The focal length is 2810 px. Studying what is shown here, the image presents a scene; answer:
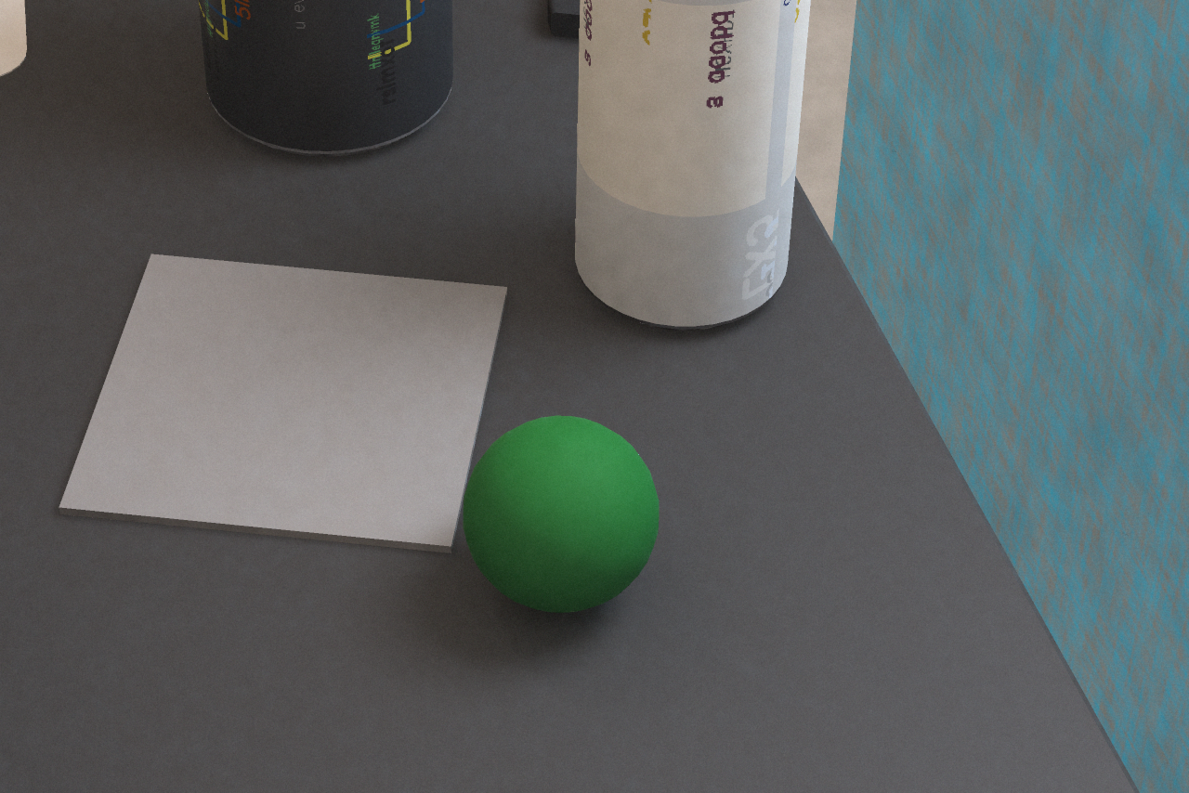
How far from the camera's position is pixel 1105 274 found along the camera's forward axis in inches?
56.15

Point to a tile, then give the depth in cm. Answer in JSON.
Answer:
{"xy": [291, 404], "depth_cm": 66.2}

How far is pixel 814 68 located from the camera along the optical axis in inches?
82.91

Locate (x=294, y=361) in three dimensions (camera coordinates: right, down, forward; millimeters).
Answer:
(-72, -8, 673)

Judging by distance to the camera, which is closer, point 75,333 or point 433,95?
point 75,333

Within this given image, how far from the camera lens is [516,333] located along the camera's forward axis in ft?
2.249

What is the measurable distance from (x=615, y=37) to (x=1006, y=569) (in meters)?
0.149

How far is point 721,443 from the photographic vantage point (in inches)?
25.93

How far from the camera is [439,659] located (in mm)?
608

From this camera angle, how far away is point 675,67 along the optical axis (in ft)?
2.063

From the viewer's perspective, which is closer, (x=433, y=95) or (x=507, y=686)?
(x=507, y=686)

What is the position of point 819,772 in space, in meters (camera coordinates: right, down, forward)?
(0.047, 0.079, 0.587)

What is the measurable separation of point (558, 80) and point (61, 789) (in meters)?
0.266

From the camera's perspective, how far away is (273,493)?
641 mm

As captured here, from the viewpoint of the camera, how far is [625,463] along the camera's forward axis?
0.599 meters

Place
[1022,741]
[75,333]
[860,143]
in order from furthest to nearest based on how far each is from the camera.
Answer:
1. [860,143]
2. [75,333]
3. [1022,741]

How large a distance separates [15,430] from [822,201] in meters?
1.373

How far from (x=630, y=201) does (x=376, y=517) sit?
3.79 inches
